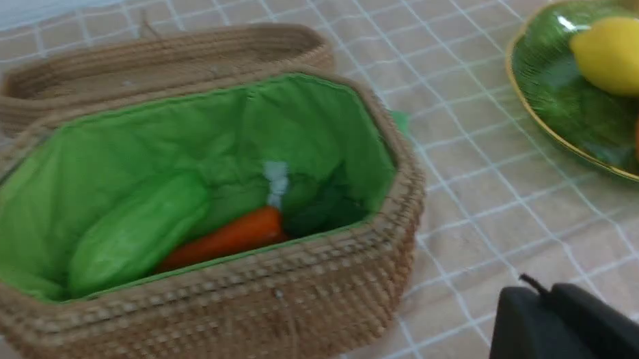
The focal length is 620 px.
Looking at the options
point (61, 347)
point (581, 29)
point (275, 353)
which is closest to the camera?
point (61, 347)

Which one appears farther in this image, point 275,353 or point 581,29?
point 581,29

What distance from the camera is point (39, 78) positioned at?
562mm

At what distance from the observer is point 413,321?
45.0cm

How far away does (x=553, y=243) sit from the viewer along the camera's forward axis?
49.4 cm

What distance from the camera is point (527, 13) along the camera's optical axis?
2.267 feet

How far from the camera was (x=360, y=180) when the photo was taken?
1.345ft

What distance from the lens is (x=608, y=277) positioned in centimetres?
47.4

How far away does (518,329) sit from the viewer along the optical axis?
0.100 metres

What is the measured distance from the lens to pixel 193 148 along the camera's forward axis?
1.496ft

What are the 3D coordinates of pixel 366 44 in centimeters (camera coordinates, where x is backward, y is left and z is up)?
(-65.9, -5.0, 14.4)

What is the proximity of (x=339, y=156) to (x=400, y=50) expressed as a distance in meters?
0.263

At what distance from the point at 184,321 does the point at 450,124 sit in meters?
0.341

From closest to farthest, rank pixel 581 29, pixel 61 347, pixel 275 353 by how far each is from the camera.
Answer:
pixel 61 347 → pixel 275 353 → pixel 581 29

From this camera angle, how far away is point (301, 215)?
452mm

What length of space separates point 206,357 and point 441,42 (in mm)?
438

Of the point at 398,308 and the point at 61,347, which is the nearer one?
the point at 61,347

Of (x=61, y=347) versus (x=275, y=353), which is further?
(x=275, y=353)

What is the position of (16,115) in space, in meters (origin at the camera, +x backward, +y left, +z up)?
(-0.500, 0.248, 0.053)

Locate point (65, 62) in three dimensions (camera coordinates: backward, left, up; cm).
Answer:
(-56.3, 23.4, 10.8)

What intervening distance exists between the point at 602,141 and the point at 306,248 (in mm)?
332

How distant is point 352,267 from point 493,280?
168 millimetres

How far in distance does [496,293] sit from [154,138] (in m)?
0.276
